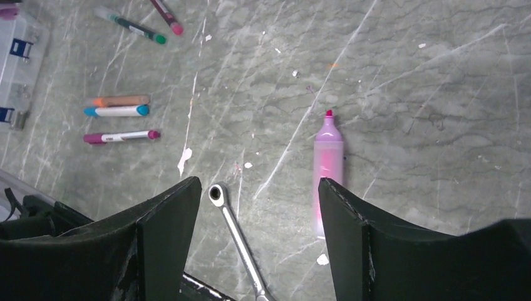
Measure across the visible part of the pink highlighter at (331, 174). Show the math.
True size ≈ 2.3 cm
Opposite edges: (313, 174), (343, 175)
Size in the image = √((343 - 313)² + (175 - 174)²) = 30 px
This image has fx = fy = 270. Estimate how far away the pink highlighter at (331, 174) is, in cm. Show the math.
Depth = focal length · true size / size in the image = 270 · 2.3 / 30 = 20.7 cm
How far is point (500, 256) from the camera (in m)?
0.037
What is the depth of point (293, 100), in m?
0.240
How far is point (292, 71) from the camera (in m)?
0.241
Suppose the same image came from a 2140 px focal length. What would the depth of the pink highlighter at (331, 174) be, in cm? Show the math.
Depth = focal length · true size / size in the image = 2140 · 2.3 / 30 = 164.1 cm
